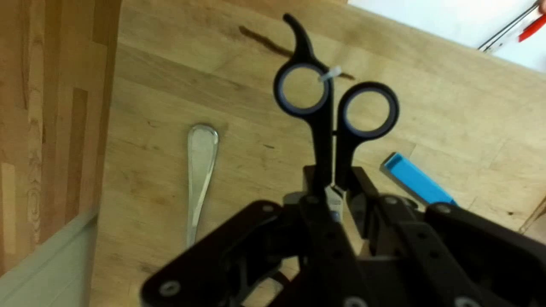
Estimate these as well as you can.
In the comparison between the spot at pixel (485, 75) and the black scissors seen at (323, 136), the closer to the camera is the black scissors seen at (323, 136).
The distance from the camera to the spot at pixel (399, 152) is 22.5 centimeters.
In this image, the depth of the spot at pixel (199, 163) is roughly 24.1 centimeters.
